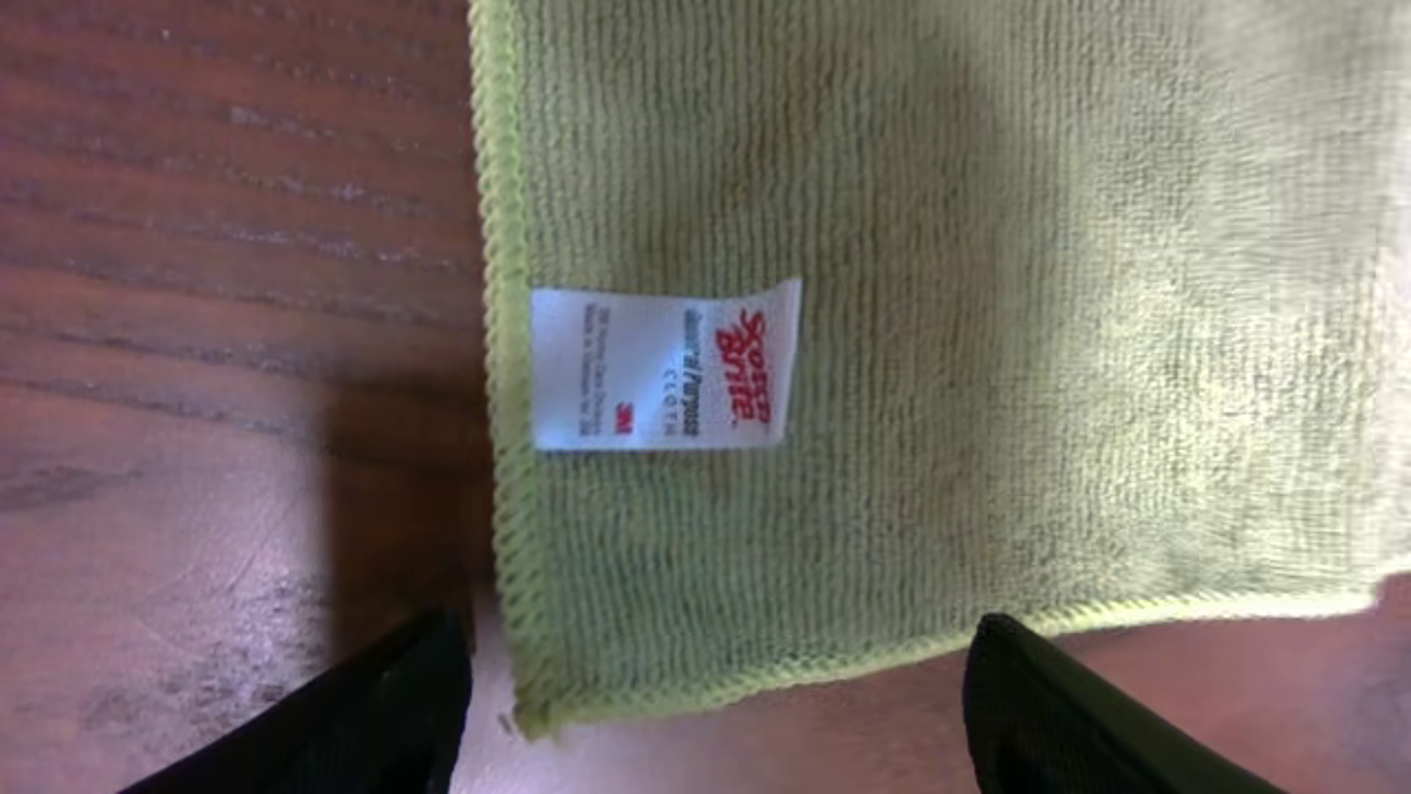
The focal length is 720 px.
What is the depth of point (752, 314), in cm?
9.9
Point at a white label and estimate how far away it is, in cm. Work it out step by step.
Pixel: (664, 365)
Edges: (532, 372), (794, 363)
Size in pixels = √((794 − 532)² + (372 − 363)²) = 262 px
Physical size ≈ 3.5 cm
Distance from the camera = focal length × physical size / size in pixels = 720 × 3.5 / 262 = 9.6 cm
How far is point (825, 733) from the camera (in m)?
0.12
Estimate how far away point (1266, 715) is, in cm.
13.5
